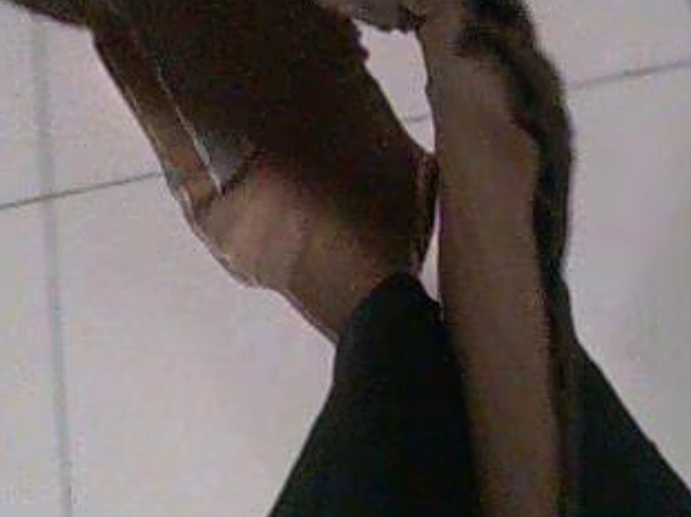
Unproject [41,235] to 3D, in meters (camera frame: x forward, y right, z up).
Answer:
(0.724, -0.242, 0.019)

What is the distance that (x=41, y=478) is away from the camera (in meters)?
0.672

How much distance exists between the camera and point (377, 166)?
128mm

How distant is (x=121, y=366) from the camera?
68.6 cm

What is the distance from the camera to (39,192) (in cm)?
73.4

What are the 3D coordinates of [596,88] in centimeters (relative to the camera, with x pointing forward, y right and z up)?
(69.5, 19.5, 13.3)

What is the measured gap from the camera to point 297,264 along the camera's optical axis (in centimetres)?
13.3

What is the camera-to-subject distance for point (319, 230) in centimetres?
12.9

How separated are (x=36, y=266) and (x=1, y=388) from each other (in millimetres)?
98

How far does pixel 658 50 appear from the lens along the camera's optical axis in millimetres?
696

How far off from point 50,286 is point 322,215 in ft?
2.054

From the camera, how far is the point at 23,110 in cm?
75.5

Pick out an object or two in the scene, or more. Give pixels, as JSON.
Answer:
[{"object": "long brown limp peel", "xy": [239, 143]}]
